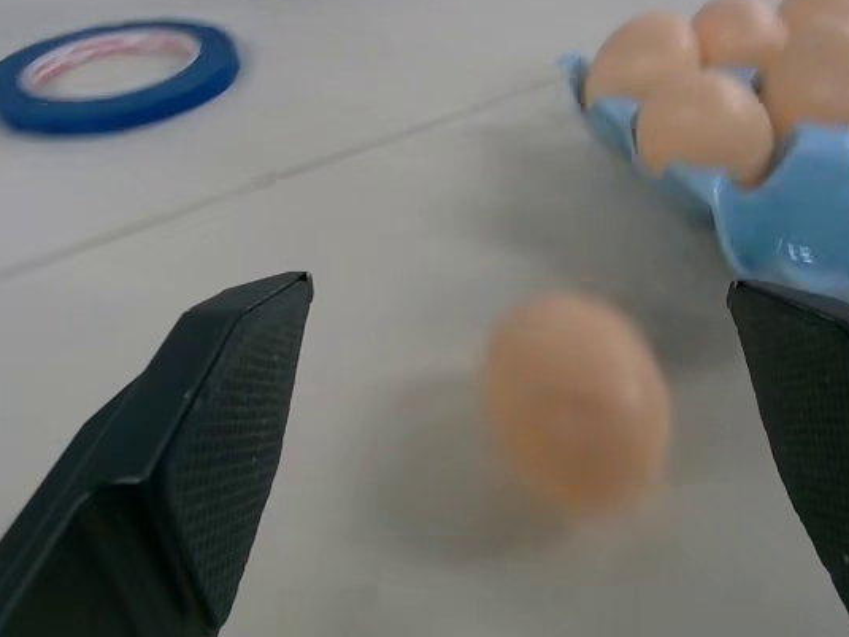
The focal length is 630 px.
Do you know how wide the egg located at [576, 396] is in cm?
Looks like 4 centimeters.
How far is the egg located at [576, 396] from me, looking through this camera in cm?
About 11 centimeters.
